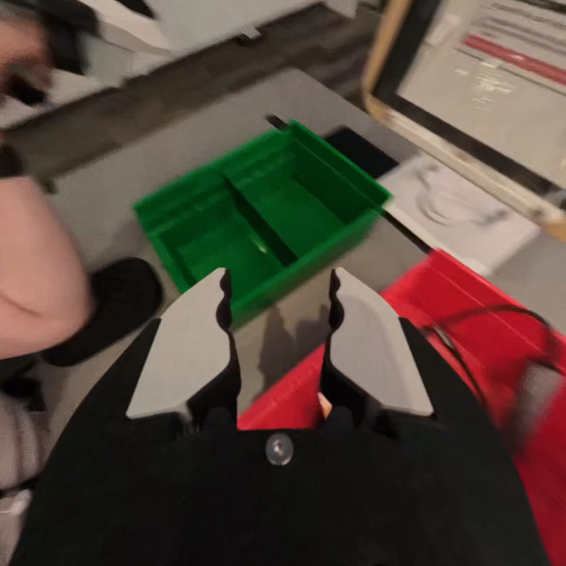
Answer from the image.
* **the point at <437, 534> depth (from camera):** 4.0 cm
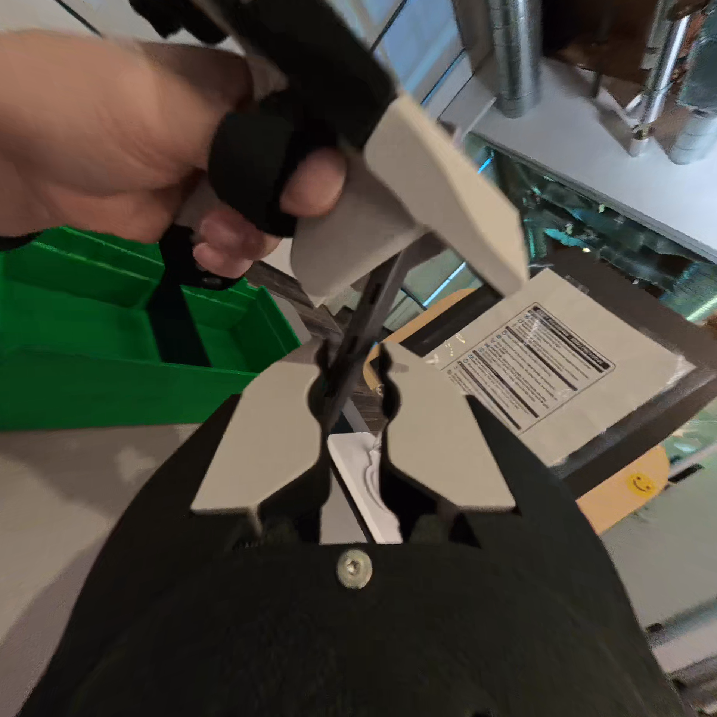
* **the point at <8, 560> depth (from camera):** 18.2 cm
